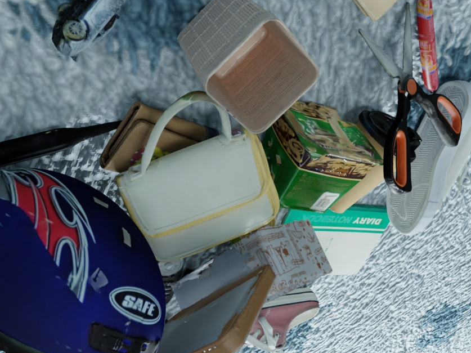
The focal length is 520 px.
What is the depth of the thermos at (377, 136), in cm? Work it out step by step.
Opposite edges: (373, 110), (341, 213)
True span across the line of sight ≈ 14.6 cm
Apparent span = √((373 - 341)² + (213 - 110)²) = 108 px
Depth = focal length × true span / apparent span = 520 × 14.6 / 108 = 70.3 cm
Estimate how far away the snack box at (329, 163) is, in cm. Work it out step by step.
Opposite edges: (280, 204), (360, 129)
True span across the line of sight ≈ 13.5 cm
Apparent span = √((360 - 280)² + (204 - 129)²) = 110 px
Depth = focal length × true span / apparent span = 520 × 13.5 / 110 = 63.8 cm
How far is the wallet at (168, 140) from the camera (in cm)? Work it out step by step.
Opposite edges: (101, 168), (208, 126)
True span across the line of sight ≈ 12.8 cm
Apparent span = √((208 - 101)² + (168 - 126)²) = 115 px
Depth = focal length × true span / apparent span = 520 × 12.8 / 115 = 57.9 cm
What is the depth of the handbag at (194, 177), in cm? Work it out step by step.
Opposite edges: (179, 98), (240, 236)
True span across the line of sight ≈ 16.4 cm
Apparent span = √((240 - 179)² + (236 - 98)²) = 151 px
Depth = focal length × true span / apparent span = 520 × 16.4 / 151 = 56.5 cm
